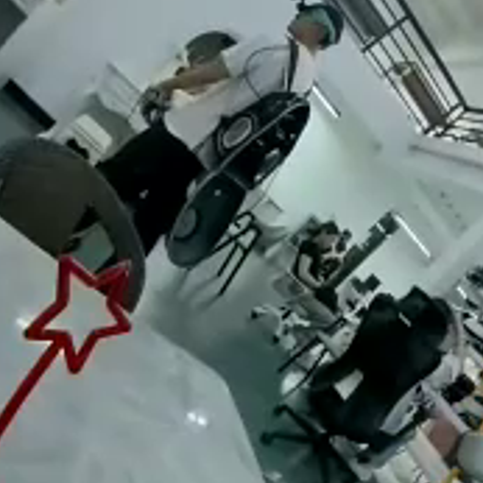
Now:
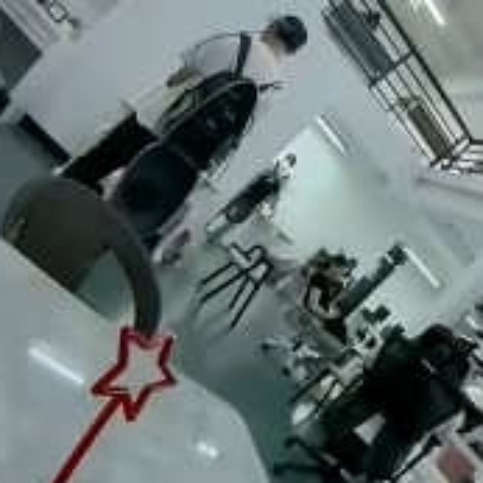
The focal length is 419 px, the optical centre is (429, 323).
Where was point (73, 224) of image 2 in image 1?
[55, 188]
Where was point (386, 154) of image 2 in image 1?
[379, 121]
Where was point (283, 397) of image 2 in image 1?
[272, 366]
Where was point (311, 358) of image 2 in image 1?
[300, 327]
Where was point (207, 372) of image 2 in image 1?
[194, 340]
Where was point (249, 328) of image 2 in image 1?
[238, 296]
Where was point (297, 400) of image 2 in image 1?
[286, 369]
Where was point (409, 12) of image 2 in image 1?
out of view
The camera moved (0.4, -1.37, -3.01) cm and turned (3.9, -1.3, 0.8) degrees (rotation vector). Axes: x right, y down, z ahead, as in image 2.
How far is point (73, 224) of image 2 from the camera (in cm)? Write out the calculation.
In image 1: (55, 188)
Lens distortion: too large to triangulate
Estimated depth: about 90.4 cm
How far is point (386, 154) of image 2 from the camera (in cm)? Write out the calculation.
In image 1: (379, 121)
Lens distortion: too large to triangulate
Estimated depth: about 517.1 cm
